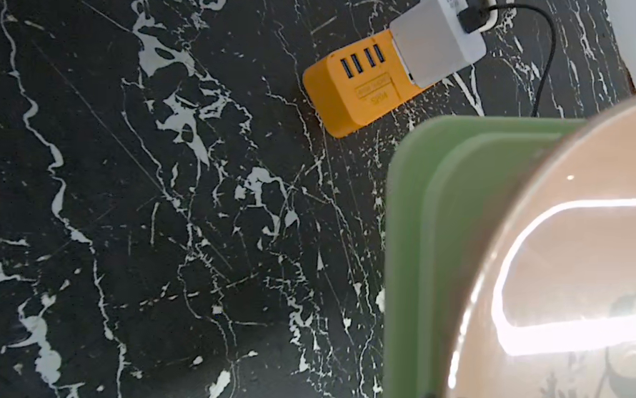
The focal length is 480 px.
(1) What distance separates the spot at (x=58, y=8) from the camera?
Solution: I'd estimate 26.8cm.
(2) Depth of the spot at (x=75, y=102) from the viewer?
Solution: Close to 26.6cm.
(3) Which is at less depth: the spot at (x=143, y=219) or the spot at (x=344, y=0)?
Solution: The nearer one is the spot at (x=143, y=219).
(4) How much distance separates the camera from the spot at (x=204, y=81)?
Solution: I'd estimate 29.8cm.
